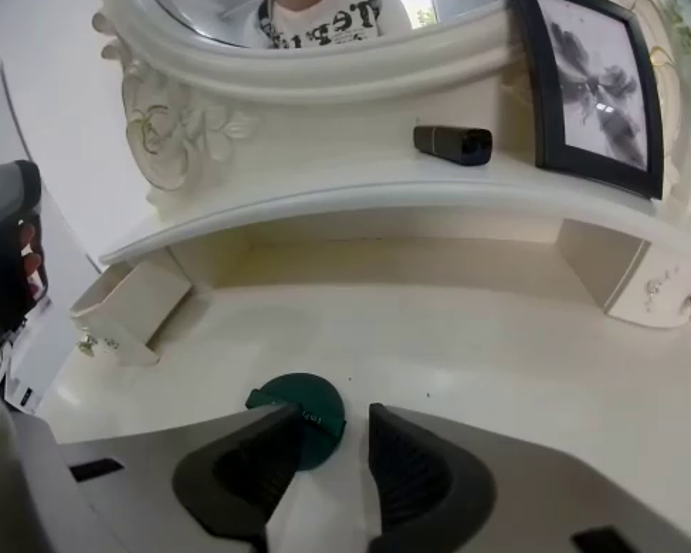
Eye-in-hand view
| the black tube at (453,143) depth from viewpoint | 10.9 centimeters |
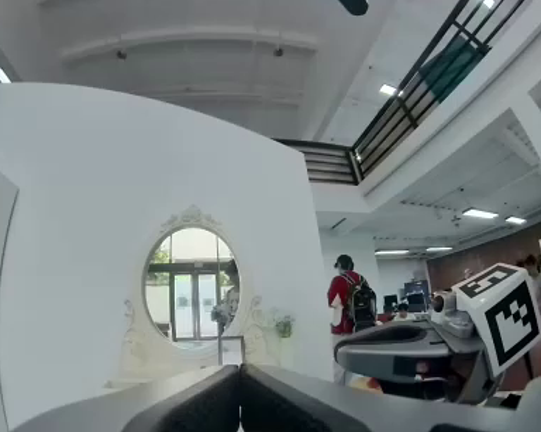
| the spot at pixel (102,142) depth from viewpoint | 115.5 centimeters |
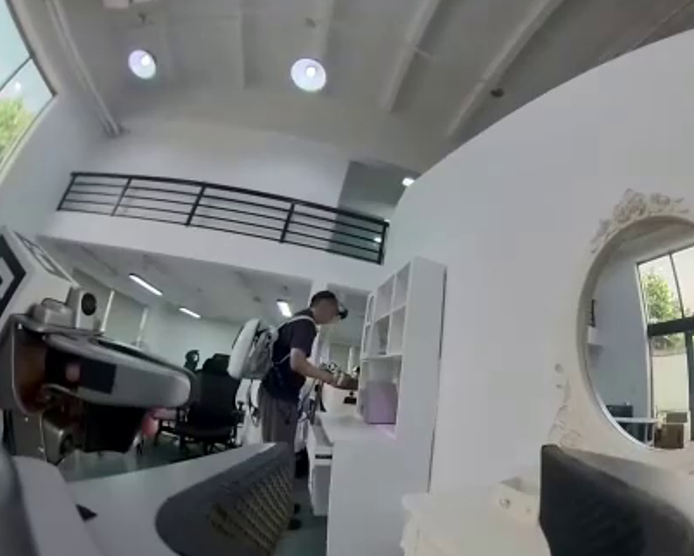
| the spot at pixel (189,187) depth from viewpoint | 418.0 centimeters |
